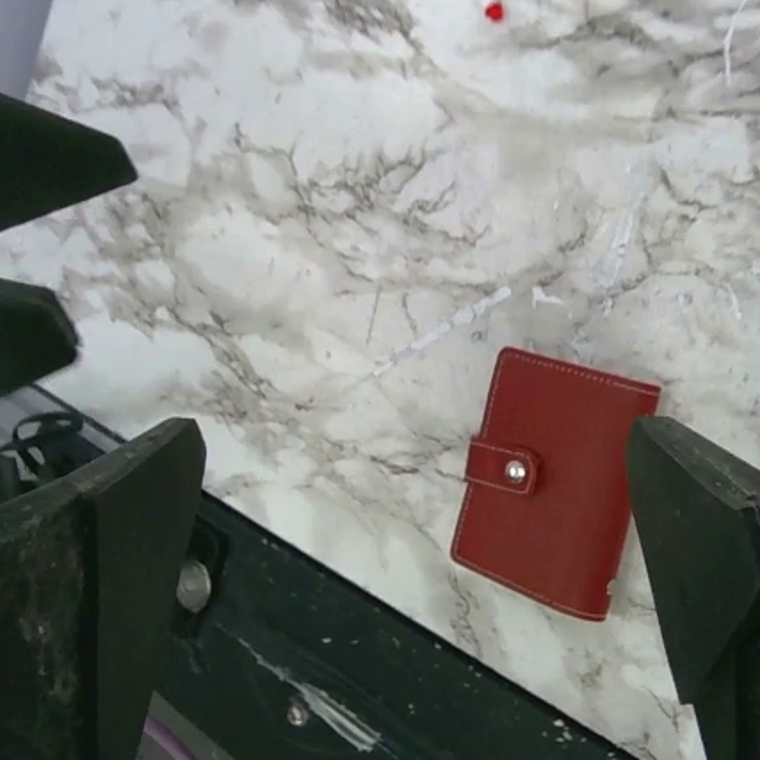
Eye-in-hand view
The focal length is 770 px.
The fingertips would come level with the red card holder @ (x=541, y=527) after a forward move of 0.071 m.
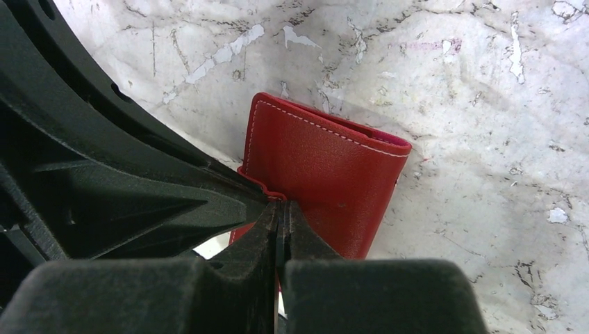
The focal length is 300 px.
The fingertips would come level with the red card holder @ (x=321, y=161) after a forward move of 0.008 m.
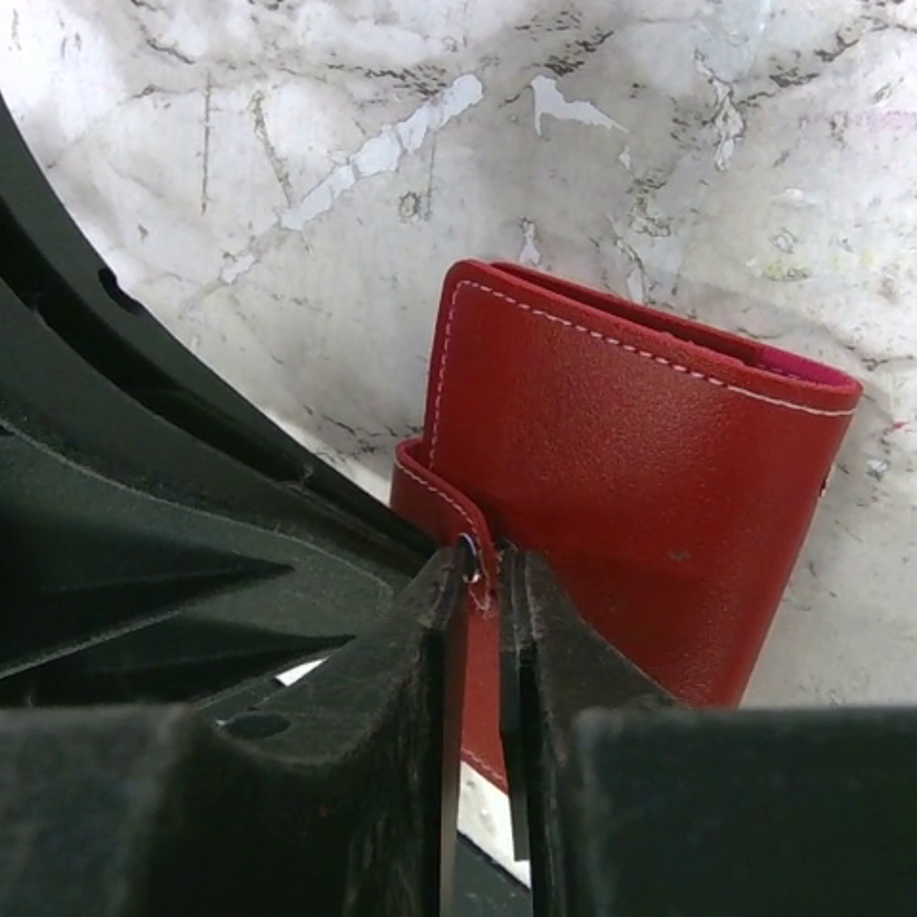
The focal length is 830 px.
The fingertips would come level with the red card holder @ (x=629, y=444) after a forward move of 0.008 m.
